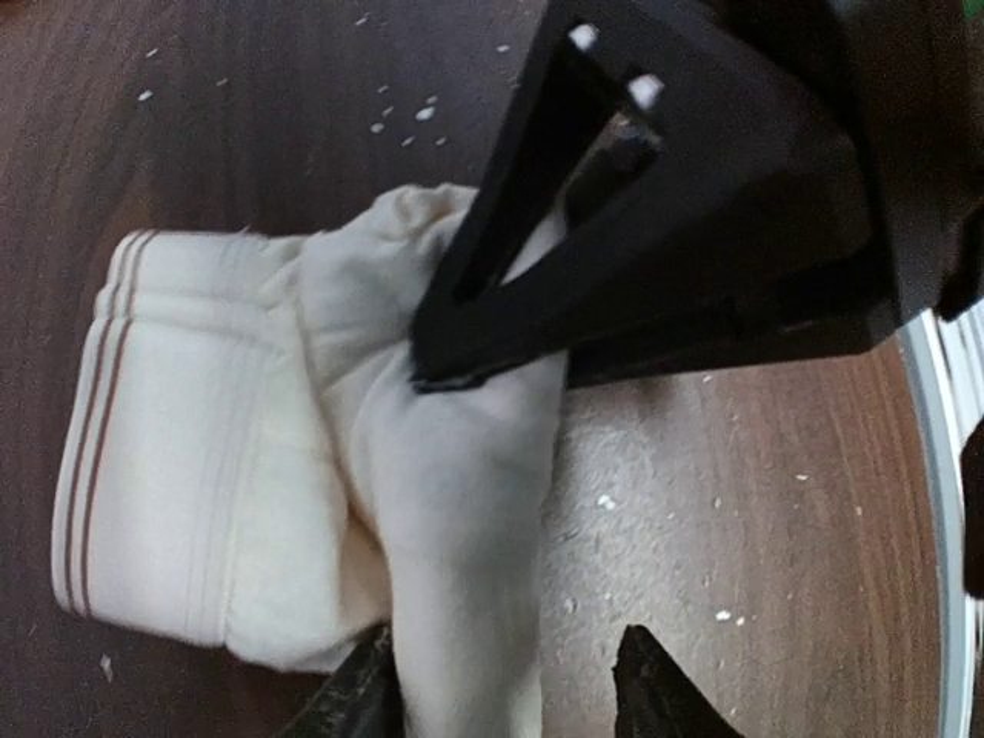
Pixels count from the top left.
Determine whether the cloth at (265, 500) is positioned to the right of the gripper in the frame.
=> No.
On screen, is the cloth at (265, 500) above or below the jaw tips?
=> Above.
